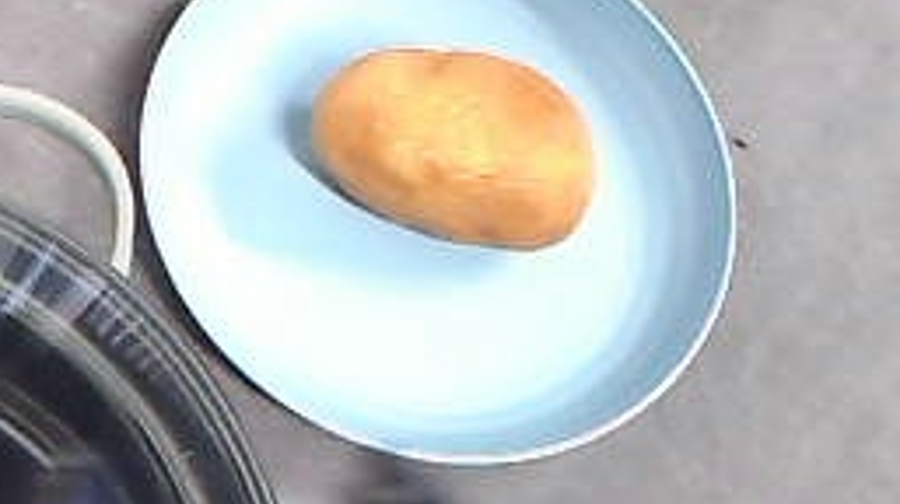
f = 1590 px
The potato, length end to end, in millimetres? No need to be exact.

87 mm

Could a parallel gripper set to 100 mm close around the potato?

yes

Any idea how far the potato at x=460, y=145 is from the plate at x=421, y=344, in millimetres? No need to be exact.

70 mm

